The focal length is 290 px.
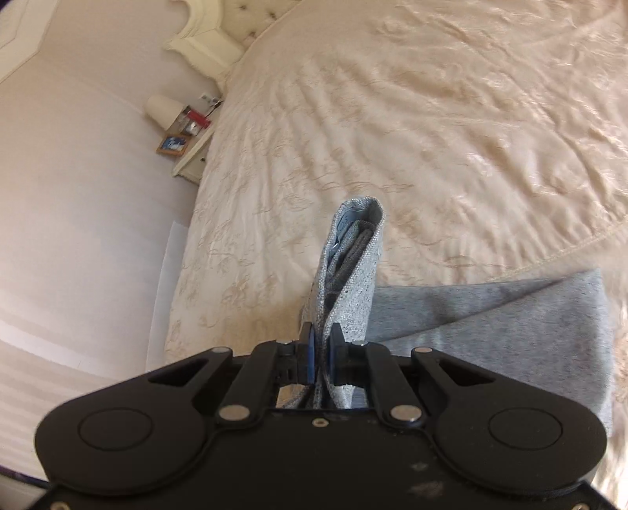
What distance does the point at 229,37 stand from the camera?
127.3 cm

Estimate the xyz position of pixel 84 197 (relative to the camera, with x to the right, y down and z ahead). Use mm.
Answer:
(-1261, -335, 1141)

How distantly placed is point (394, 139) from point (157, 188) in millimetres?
1627

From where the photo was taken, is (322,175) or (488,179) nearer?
(488,179)

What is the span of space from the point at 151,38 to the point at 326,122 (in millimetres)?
1590

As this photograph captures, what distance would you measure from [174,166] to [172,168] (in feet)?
0.076

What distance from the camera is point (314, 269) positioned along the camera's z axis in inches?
17.65

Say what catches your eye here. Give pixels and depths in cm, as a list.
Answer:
- nightstand (188, 144): 165.8 cm
- white headboard (204, 35): 122.7 cm

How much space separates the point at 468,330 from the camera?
0.865 ft

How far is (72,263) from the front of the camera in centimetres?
101.8

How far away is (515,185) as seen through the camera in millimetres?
292

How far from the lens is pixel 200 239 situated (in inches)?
30.06

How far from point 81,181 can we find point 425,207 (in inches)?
65.89

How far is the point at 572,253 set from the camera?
8.88 inches

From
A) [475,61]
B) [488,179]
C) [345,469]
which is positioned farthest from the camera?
[475,61]

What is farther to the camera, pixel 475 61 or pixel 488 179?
pixel 475 61

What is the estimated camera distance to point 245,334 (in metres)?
0.501

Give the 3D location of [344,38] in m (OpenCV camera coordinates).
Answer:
(0.070, -0.718, 0.747)
